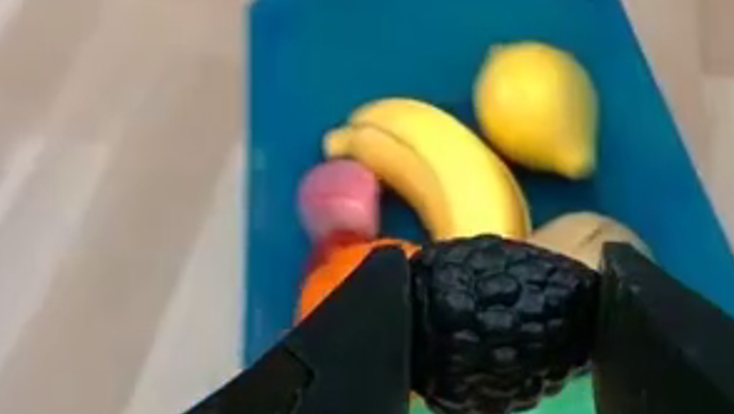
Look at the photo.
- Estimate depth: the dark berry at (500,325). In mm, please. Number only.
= 92
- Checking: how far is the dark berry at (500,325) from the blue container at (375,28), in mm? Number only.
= 209
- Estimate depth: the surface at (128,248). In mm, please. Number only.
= 308
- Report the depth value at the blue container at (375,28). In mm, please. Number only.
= 286
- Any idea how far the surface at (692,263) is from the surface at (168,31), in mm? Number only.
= 268
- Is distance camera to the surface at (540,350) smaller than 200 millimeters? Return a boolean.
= True
